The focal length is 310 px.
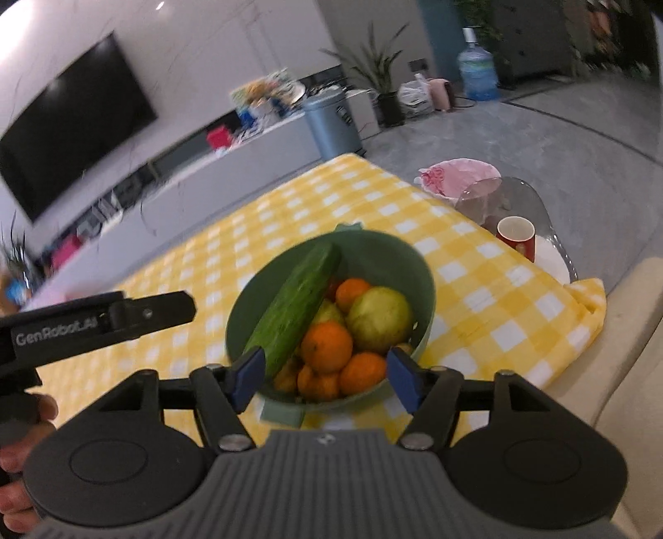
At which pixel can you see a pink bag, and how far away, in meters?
(456, 174), 0.865 meters

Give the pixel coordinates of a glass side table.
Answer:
(535,216)

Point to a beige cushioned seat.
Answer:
[630, 332]

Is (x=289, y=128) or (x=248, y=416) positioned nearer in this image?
(x=248, y=416)

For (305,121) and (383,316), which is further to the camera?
(305,121)

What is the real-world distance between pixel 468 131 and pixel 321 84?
3.258 feet

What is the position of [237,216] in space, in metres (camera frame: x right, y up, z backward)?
(-0.194, 0.140, -0.661)

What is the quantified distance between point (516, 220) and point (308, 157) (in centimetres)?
146.2

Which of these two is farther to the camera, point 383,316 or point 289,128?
point 289,128

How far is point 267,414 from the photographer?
8.40 inches

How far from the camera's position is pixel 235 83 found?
62.98 inches

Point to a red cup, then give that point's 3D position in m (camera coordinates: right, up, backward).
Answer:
(516,236), at (0.377, 0.084, -0.529)

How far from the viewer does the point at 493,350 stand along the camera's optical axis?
0.878 ft

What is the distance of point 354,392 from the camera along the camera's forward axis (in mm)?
259

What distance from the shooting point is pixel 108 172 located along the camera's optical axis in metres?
1.576

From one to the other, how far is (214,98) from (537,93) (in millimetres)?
2435

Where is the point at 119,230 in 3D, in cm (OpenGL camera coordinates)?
(-126.1, 29.9, -159.2)

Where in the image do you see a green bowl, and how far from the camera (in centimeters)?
[394, 257], 31.6 centimeters

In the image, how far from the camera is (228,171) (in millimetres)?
1680

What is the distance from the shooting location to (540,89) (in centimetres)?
177.7

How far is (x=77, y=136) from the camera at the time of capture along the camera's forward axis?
1.305 m

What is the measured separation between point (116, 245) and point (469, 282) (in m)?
1.978

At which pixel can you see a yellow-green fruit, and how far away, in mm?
(379, 319), 275 mm
